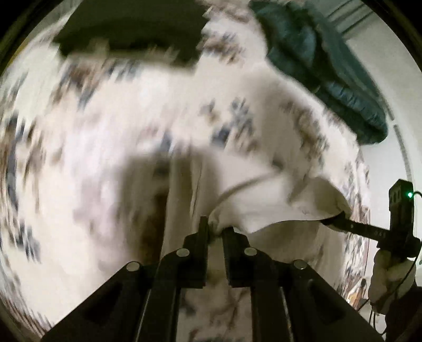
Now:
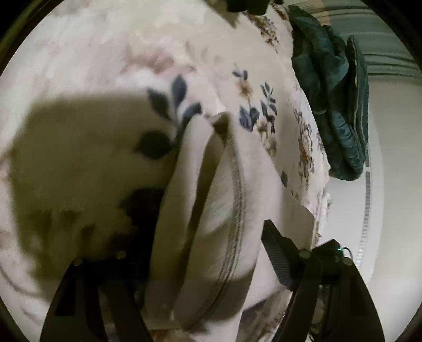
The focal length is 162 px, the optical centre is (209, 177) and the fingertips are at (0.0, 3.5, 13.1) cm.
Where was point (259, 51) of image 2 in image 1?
[223, 76]
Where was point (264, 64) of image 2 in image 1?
[231, 83]
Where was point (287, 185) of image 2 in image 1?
[285, 169]
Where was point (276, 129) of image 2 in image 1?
[256, 129]
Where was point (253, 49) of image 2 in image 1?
[216, 78]
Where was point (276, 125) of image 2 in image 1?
[255, 125]
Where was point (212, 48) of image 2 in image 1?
[181, 101]
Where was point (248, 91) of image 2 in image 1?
[216, 115]
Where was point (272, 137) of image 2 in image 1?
[251, 137]
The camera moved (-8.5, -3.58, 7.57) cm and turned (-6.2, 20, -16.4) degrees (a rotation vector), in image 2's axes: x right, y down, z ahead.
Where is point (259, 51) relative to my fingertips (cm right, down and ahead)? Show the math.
In image 1: (223, 76)
Lens distortion: too large to triangulate
Depth ≈ 19.1 cm
Right of the camera ≈ 8.0 cm
Down from the camera ≈ -20.3 cm
Offset = (right, down, depth) − fingertips = (8.0, -20.3, 19.1) − (0.0, 3.5, 13.1) = (8.0, -23.8, 6.0) cm
Between the fingers? no
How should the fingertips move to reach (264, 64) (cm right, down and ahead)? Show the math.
In image 1: (231, 83)
Lens distortion: too large to triangulate
Depth ≈ 20.0 cm
Right of the camera ≈ 8.8 cm
Down from the camera ≈ -18.2 cm
Offset = (right, down, depth) − fingertips = (8.8, -18.2, 20.0) − (0.0, 3.5, 13.1) = (8.8, -21.7, 6.9) cm
Between the fingers? no
